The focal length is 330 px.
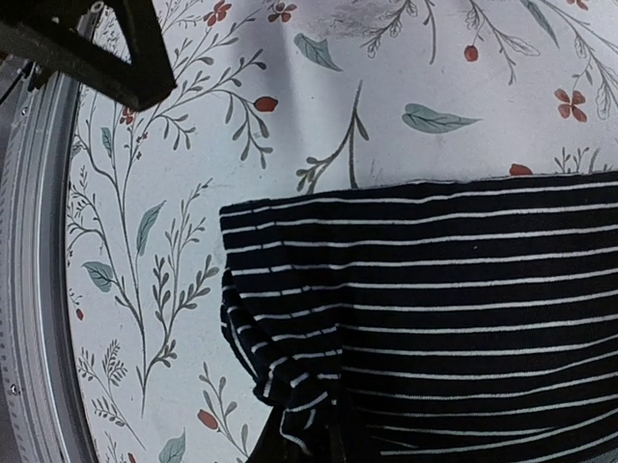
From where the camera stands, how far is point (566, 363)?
7.0 cm

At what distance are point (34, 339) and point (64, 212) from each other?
9.9 cm

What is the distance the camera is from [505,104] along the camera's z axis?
95 mm

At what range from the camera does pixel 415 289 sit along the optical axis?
0.300 ft

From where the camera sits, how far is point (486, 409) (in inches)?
3.04

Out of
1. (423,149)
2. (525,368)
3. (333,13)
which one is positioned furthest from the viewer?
(333,13)

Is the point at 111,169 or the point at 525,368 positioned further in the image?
the point at 111,169

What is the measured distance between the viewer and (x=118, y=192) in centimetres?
15.5

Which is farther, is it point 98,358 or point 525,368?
point 98,358

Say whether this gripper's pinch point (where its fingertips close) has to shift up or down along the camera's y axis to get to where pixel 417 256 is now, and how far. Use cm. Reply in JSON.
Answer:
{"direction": "up", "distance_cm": 4.4}

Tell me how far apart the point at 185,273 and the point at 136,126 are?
0.092 metres

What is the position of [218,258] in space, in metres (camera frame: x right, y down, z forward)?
(-0.036, 0.012, 0.124)

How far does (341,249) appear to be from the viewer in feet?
0.325

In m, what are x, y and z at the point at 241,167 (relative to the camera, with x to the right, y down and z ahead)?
(-0.027, -0.024, 0.127)

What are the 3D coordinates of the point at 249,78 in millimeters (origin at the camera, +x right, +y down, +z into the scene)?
(-27, -67, 135)

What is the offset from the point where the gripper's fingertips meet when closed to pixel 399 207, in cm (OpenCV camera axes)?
(2.6, -5.9, 0.4)

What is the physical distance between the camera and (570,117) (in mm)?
85

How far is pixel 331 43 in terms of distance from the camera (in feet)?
0.403

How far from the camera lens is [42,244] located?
0.187 m

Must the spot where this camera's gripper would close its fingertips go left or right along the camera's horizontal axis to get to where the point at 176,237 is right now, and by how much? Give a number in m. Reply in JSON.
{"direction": "left", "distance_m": 0.059}

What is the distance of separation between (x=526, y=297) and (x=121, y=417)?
0.615 feet

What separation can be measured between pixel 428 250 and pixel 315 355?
4.4 centimetres

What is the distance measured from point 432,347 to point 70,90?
0.319 metres

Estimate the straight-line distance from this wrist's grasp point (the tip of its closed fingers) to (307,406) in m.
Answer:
0.022

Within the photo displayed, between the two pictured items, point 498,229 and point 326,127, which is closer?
point 498,229

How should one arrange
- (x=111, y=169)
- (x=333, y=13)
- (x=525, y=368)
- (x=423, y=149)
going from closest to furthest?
(x=525, y=368)
(x=423, y=149)
(x=333, y=13)
(x=111, y=169)

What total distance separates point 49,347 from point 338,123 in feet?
0.773
